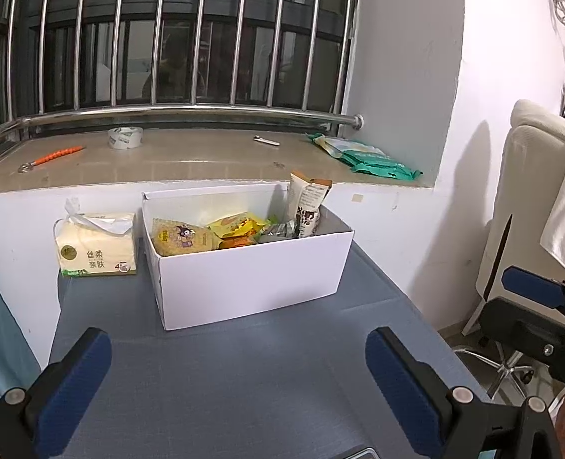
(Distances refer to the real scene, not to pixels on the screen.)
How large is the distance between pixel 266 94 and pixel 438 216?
67.9cm

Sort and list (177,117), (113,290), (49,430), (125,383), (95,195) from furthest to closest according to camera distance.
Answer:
(177,117) > (95,195) > (113,290) > (125,383) > (49,430)

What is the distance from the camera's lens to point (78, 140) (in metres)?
0.76

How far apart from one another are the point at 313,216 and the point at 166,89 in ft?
2.33

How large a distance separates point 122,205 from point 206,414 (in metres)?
0.41

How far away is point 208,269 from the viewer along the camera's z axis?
355mm

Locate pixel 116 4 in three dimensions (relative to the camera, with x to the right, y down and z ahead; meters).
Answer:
(-0.458, -0.682, 0.630)

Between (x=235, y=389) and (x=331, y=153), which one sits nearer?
(x=235, y=389)

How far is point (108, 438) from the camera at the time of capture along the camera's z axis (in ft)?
0.72

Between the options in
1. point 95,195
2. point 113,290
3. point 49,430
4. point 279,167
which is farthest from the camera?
point 279,167

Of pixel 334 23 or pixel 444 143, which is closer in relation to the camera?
pixel 444 143

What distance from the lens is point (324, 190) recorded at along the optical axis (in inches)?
19.27

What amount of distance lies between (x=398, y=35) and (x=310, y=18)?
1.039ft

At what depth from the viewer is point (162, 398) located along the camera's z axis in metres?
0.28

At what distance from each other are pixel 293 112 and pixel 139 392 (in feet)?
3.09

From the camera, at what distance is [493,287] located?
2.622 ft

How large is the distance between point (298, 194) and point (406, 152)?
1.847 ft

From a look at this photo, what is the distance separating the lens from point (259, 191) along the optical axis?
578mm

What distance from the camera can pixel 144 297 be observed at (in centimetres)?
41.8

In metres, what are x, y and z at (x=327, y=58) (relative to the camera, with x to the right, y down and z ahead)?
(0.194, -0.660, 1.056)

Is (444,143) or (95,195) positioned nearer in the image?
(95,195)

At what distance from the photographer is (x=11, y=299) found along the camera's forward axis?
0.50 meters

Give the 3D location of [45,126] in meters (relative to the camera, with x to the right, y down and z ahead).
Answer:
(-0.818, -0.381, 0.806)
